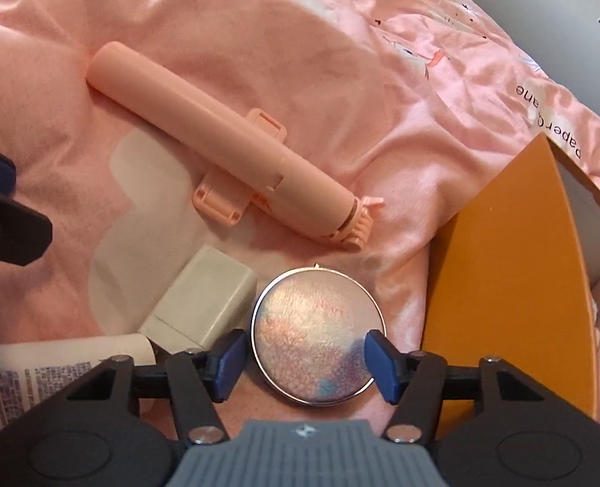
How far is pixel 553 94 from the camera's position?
433 millimetres

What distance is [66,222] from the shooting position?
0.345ft

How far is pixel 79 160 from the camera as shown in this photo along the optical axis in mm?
111

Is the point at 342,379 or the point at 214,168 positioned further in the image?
the point at 214,168

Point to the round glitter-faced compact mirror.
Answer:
[316, 337]

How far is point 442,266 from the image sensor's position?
19.8 centimetres

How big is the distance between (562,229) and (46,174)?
0.201 metres

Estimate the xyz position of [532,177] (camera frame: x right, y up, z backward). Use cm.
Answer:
(11.9, 3.5, -14.1)

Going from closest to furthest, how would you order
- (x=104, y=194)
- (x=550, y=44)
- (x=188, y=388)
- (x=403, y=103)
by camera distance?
(x=188, y=388)
(x=104, y=194)
(x=403, y=103)
(x=550, y=44)

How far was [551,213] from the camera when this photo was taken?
0.117m

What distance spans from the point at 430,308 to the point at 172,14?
23.6cm

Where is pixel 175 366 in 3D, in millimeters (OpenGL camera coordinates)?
(-34, -33, -84)

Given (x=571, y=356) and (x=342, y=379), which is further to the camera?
(x=342, y=379)

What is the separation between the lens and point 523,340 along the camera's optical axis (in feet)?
0.336

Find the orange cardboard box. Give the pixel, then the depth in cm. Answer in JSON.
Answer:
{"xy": [505, 279], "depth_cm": 13.2}

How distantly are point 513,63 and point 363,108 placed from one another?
431 mm

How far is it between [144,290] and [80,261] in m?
0.034

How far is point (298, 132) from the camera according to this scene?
20.3 cm

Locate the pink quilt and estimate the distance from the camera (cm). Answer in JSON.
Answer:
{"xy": [266, 46], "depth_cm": 19.1}

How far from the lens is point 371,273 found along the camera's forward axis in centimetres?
17.9
